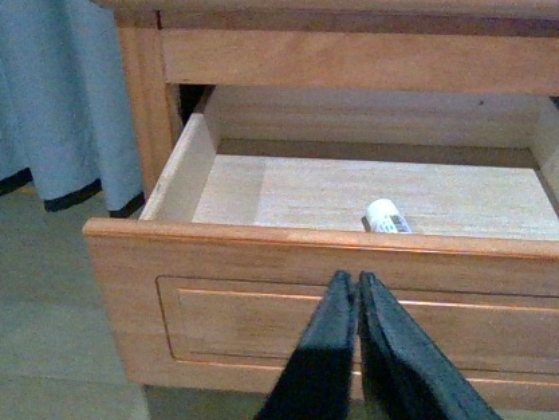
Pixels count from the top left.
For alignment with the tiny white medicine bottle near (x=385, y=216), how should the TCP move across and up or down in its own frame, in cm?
The alignment correction needed for the tiny white medicine bottle near (x=385, y=216) in the gripper frame is 6.1 cm right and 17.8 cm down.
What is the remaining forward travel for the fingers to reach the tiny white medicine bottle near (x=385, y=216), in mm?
About 289 mm, forward only.
